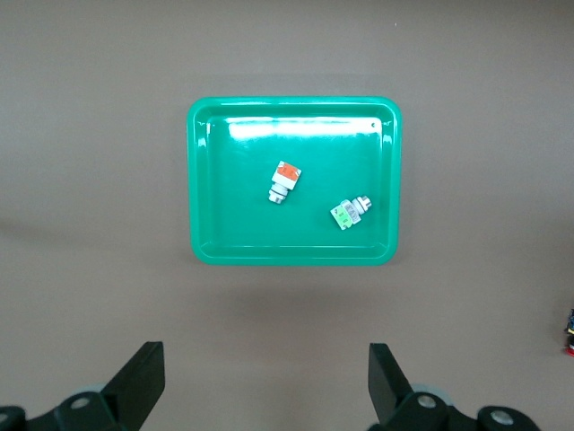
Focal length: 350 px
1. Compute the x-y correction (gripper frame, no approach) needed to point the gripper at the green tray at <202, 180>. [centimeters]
To line the gripper up with the green tray at <202, 180> in its own frame, it should move 13.1 cm to the left and 9.0 cm up.
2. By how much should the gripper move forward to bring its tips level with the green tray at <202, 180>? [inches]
15.9 in or so.
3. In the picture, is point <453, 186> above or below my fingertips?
Point <453, 186> appears above the fingertips in the picture.
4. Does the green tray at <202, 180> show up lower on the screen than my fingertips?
No.
